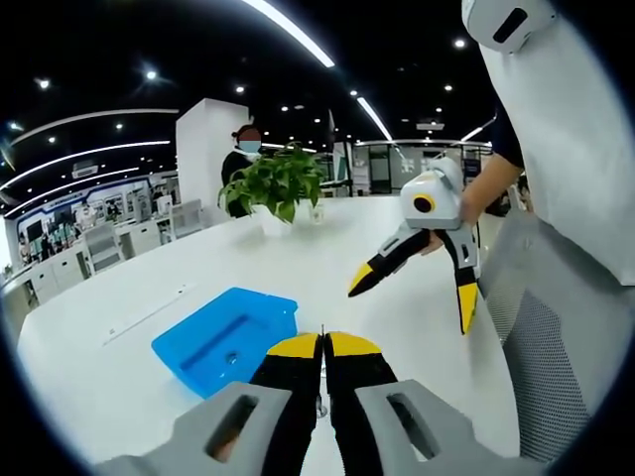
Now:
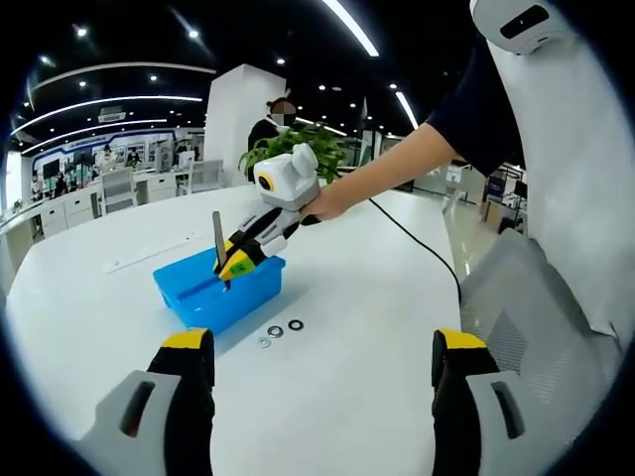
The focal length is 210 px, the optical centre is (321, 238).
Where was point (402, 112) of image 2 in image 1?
[367, 117]
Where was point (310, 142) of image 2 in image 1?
[287, 164]
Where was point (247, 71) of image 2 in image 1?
[209, 105]
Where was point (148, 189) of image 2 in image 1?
[132, 241]
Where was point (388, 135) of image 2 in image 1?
[357, 143]
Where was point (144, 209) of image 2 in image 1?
[132, 263]
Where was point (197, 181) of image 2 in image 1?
[179, 226]
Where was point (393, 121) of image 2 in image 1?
[359, 128]
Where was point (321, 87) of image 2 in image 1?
[284, 108]
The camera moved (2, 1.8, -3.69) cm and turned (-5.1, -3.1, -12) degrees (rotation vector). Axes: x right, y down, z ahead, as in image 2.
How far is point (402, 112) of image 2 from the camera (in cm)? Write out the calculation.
In image 1: (367, 117)
Lens distortion: too large to triangulate
Depth: about 432.2 cm
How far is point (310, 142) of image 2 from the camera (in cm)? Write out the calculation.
In image 1: (287, 164)
Lens distortion: too large to triangulate
Depth: about 69.4 cm
